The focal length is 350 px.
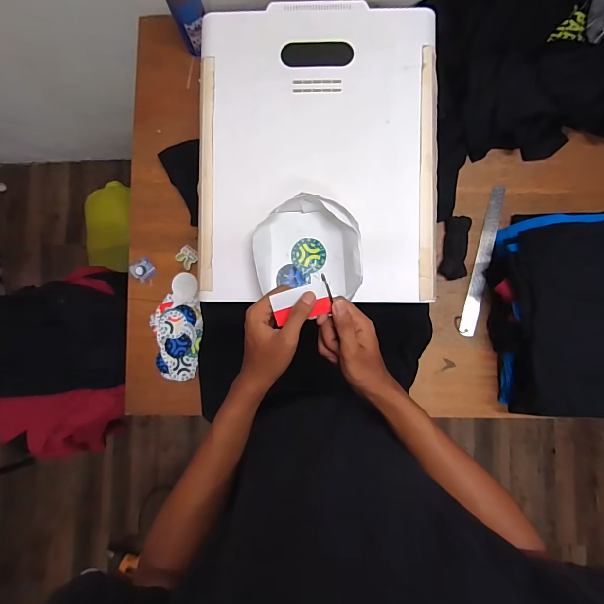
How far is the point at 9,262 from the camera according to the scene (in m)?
1.58

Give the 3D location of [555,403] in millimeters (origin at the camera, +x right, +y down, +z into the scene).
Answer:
(455, 182, 622)

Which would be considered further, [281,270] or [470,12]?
[470,12]

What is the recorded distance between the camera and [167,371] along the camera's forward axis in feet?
2.39

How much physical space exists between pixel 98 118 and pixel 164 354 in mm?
1474

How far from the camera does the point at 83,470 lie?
149.6cm

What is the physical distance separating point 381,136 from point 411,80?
0.11 m

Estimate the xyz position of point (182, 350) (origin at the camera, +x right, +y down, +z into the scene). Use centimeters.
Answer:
(-25.2, 10.2, 72.9)

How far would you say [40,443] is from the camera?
0.90 metres

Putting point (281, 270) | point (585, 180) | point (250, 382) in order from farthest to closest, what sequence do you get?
point (585, 180) > point (281, 270) > point (250, 382)

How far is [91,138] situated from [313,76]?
1500 millimetres

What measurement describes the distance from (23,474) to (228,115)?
167.9 cm

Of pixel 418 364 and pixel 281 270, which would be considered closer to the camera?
pixel 281 270

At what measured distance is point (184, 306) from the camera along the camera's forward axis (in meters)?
0.74

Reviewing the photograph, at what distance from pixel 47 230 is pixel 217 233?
4.840 feet

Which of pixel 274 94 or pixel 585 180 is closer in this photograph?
pixel 274 94

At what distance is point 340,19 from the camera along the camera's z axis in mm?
589

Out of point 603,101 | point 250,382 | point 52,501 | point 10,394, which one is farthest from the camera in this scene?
point 52,501

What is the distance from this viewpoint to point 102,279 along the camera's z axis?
37.81 inches

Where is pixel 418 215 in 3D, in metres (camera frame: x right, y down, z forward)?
(0.193, -0.142, 0.570)

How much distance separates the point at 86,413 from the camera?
90.7cm

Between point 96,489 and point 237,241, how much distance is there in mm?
1486

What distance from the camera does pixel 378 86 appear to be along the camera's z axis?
0.58 meters
